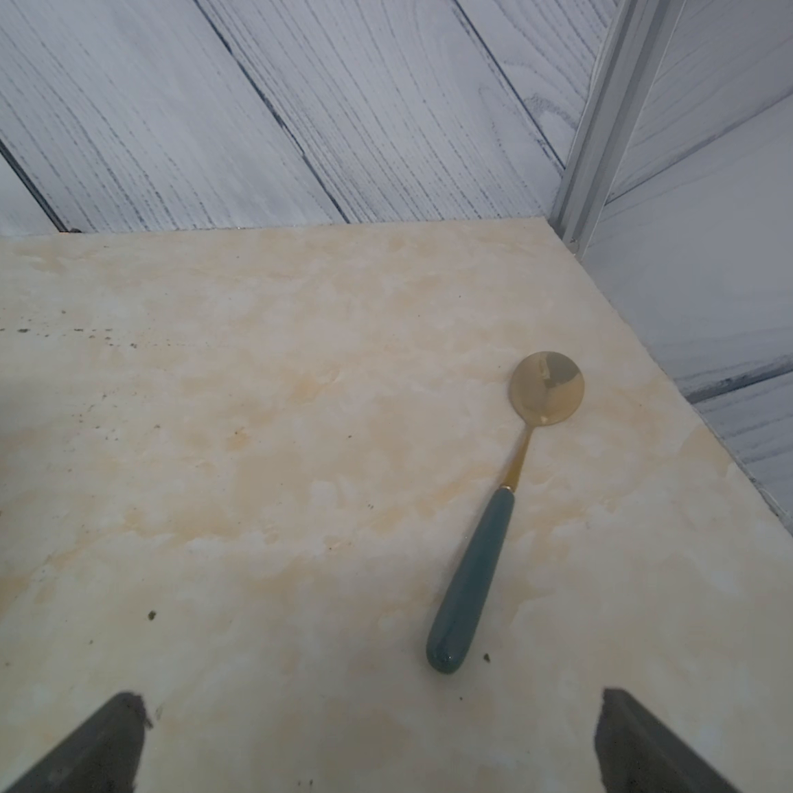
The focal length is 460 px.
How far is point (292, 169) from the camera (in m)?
0.367
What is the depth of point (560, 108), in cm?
37.0
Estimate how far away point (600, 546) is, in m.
0.215
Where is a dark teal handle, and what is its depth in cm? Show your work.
Pixel: (466, 596)
Edge pixels: (439, 670), (500, 487)
Apparent size = sqrt((500 - 439)**2 + (670 - 487)**2) = 193 px
Physical size ~ 8.3 cm
Distance = focal length * physical size / apparent size = 460 * 8.3 / 193 = 19.8 cm
